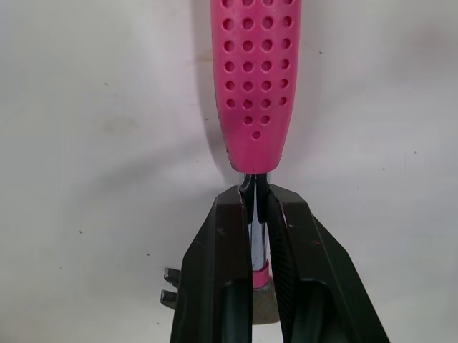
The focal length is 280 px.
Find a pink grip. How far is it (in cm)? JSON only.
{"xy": [255, 78], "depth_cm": 7.3}
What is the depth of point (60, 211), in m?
0.11
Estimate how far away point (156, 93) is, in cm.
9.2
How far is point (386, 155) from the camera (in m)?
0.10
